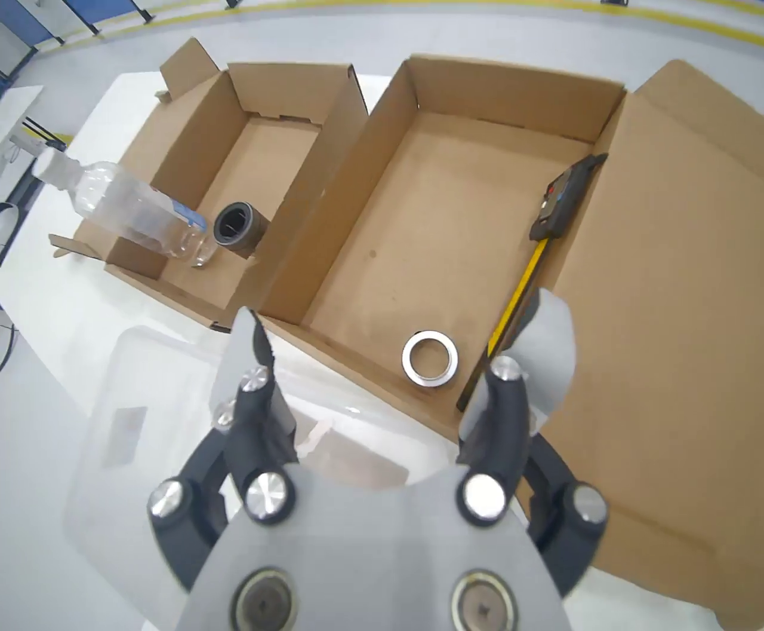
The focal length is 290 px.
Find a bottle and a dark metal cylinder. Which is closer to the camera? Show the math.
Bottle: at (107, 196), depth ≈ 24.7 cm
Dark metal cylinder: at (229, 229), depth ≈ 29.9 cm
Depths: 24.7 < 29.9
Closer: bottle
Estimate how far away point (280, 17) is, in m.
1.983
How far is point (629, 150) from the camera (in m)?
0.206
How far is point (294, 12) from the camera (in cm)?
195.0
